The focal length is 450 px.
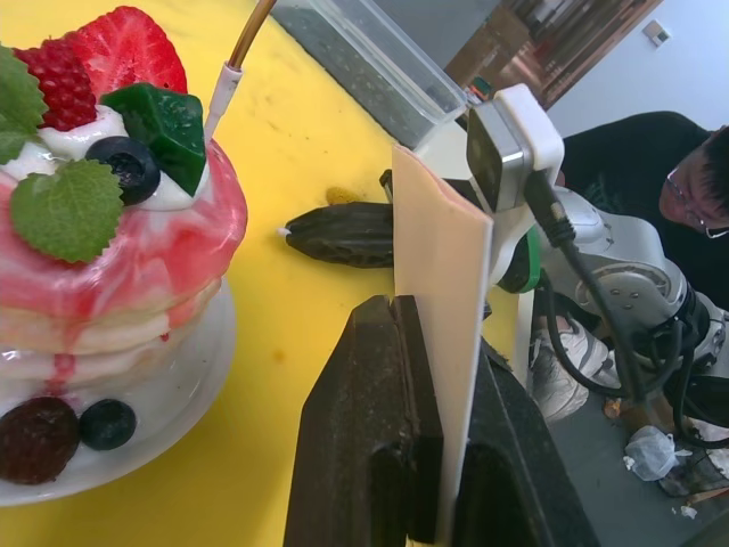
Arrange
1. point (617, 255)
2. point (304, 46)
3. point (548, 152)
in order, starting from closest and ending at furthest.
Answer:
point (548, 152) → point (617, 255) → point (304, 46)

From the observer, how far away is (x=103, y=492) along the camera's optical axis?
12.2 centimetres

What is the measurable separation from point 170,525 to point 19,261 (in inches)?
3.45

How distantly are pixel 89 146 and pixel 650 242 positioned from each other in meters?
0.29

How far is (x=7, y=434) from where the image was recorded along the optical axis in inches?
3.87

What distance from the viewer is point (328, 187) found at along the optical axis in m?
0.28

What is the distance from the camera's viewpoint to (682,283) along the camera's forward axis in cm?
27.3

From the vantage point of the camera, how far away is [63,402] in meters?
0.11

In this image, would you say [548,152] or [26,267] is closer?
[26,267]

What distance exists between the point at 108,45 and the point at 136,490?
0.12 meters

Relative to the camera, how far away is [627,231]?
0.28 m

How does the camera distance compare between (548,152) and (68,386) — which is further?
(548,152)

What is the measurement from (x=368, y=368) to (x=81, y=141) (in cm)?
7.3

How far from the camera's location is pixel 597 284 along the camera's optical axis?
0.620 ft

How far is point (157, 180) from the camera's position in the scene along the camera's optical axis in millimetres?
93

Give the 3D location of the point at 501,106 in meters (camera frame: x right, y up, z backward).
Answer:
(0.058, 0.073, -0.192)

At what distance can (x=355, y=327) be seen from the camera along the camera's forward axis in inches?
2.97

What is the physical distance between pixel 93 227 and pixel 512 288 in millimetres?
217

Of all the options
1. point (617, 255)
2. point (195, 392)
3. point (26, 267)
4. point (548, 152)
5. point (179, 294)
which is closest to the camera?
point (26, 267)

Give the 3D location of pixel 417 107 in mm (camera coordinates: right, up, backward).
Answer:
(44, 149, -394)

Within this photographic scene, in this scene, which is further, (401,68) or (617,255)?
(401,68)

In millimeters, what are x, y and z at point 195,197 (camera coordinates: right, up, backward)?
(-42, 19, -110)

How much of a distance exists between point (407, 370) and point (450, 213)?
0.02 m
